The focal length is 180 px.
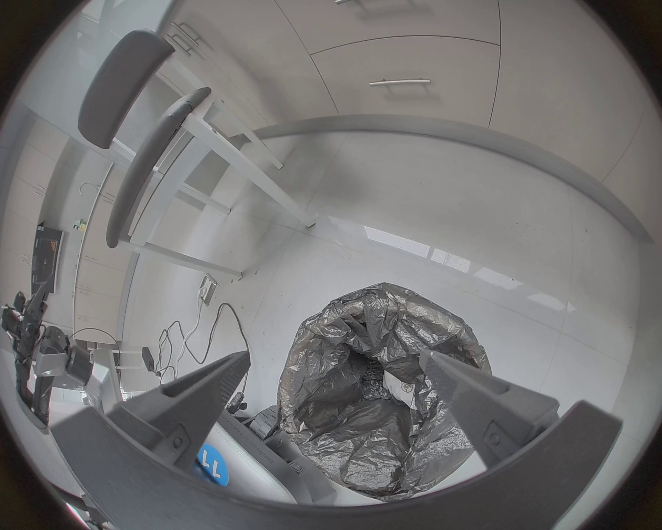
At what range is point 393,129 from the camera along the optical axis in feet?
1.71

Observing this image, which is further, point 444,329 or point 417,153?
point 417,153

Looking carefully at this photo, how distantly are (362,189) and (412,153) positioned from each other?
20.5 centimetres

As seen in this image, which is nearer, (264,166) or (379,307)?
(379,307)

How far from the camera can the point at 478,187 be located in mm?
374

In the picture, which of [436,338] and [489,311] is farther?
[489,311]

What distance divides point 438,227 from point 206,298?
2.934ft

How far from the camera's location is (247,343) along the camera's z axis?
0.53m

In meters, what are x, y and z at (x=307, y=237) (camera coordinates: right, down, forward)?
(-0.071, -0.085, 0.544)

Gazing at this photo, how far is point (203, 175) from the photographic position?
2.764 ft

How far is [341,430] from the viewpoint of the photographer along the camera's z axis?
178 mm

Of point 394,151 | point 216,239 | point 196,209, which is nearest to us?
point 394,151

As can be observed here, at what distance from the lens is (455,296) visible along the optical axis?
34.6 centimetres

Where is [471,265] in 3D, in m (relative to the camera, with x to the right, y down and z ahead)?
(0.324, 0.001, 0.346)

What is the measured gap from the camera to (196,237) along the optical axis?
0.86m

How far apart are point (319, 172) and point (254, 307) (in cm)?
52.3

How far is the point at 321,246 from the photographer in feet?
1.69

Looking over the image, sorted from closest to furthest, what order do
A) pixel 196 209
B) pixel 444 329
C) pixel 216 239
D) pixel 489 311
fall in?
1. pixel 444 329
2. pixel 489 311
3. pixel 216 239
4. pixel 196 209

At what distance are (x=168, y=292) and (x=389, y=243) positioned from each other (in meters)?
1.28

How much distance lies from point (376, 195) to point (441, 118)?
291 millimetres

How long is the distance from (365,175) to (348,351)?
509 mm

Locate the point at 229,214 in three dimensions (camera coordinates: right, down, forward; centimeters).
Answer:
(-48.5, -24.1, 76.9)

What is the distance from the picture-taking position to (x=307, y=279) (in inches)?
19.90
